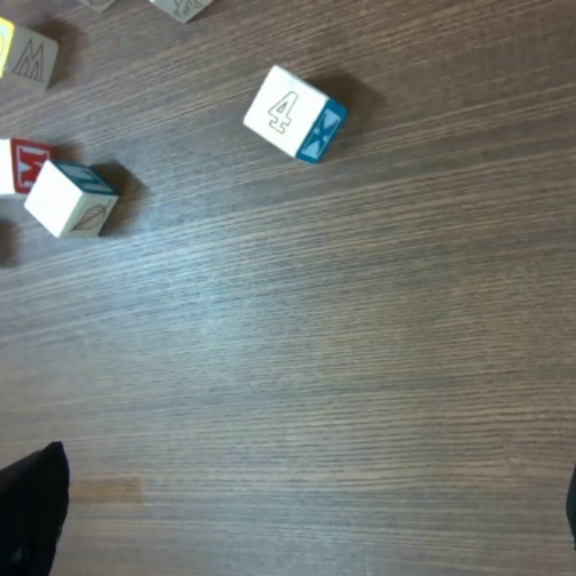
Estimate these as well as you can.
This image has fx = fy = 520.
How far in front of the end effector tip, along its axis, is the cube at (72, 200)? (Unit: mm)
191mm

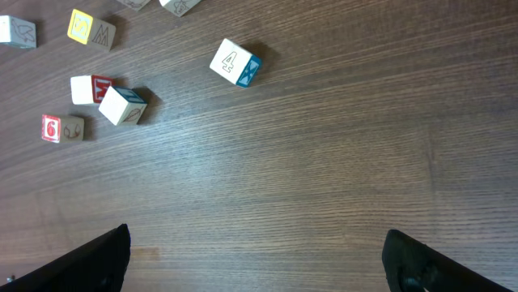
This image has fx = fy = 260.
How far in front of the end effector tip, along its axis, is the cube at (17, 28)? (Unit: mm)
272mm

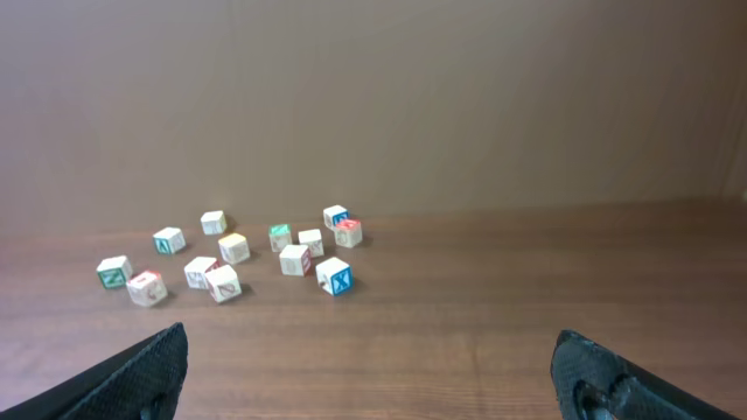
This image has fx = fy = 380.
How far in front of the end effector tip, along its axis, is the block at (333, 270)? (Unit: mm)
306mm

